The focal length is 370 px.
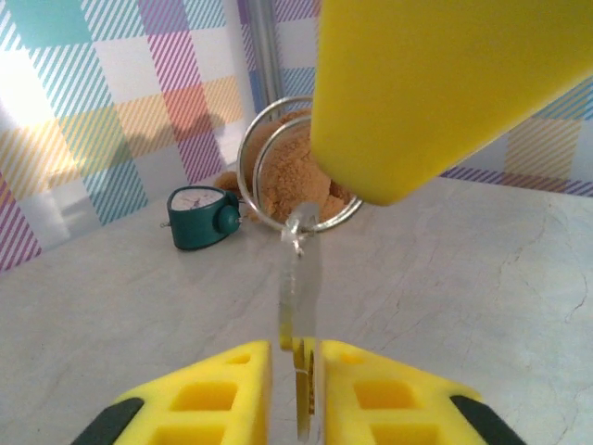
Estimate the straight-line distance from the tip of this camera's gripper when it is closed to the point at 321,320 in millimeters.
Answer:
240

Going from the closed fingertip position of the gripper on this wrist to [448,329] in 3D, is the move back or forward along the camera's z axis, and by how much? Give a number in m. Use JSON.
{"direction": "forward", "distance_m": 0.206}

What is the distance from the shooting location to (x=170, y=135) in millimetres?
643

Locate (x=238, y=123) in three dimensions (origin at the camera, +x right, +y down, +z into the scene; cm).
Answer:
(-11.1, -21.0, 76.5)

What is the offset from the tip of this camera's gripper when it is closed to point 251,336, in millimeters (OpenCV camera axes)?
(-36, 64, 226)

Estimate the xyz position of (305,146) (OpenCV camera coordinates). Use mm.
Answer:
(17, -91, 430)

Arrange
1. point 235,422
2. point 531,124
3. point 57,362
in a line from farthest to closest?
point 531,124 > point 57,362 > point 235,422

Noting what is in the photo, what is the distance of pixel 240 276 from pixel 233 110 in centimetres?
45.9

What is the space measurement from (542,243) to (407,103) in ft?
1.409

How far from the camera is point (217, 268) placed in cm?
42.2

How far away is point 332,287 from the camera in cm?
36.5

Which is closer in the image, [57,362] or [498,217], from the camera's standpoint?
[57,362]

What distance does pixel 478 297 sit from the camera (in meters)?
0.328

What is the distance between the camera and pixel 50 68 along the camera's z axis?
1.588ft

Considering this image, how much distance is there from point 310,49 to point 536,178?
1.526 ft

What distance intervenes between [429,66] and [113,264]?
48.7 cm

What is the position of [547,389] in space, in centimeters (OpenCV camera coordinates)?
(17.2, 11.2, 24.2)

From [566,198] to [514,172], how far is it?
126 mm

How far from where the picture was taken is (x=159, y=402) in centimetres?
6.3

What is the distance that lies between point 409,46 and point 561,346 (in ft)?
1.051

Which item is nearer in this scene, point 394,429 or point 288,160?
point 394,429

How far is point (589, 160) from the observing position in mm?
514

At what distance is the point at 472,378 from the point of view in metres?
0.257

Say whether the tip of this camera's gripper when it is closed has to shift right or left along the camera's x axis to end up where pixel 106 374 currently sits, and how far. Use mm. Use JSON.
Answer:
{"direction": "left", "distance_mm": 155}

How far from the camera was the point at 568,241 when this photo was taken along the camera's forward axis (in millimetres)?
384

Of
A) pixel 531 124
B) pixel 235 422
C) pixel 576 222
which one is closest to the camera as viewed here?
pixel 235 422
